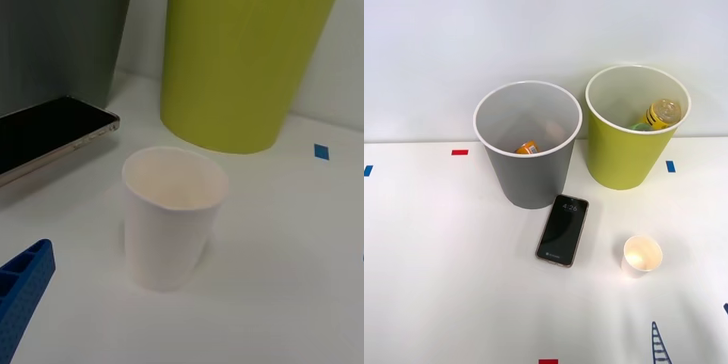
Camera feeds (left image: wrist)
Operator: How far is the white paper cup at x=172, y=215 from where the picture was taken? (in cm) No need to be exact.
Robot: Relative to the camera, the white paper cup at x=172, y=215 sits at a depth of 25 cm.
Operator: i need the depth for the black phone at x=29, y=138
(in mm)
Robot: The camera sees the black phone at x=29, y=138 at a depth of 363 mm.
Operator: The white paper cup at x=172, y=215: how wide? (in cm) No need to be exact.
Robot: The white paper cup at x=172, y=215 is approximately 6 cm in width.
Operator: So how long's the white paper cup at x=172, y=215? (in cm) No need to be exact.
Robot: The object referred to as the white paper cup at x=172, y=215 is roughly 10 cm long.
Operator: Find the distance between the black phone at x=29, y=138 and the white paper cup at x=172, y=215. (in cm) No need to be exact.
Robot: A string stretched from the black phone at x=29, y=138 to the white paper cup at x=172, y=215 would measure 18 cm.
